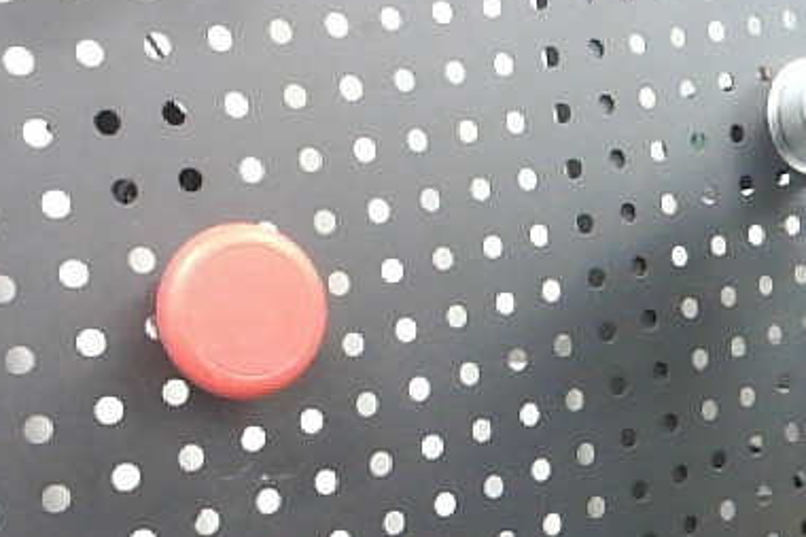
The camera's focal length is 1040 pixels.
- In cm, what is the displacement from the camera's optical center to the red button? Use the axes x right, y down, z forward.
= (-3.1, -0.8, 24.0)
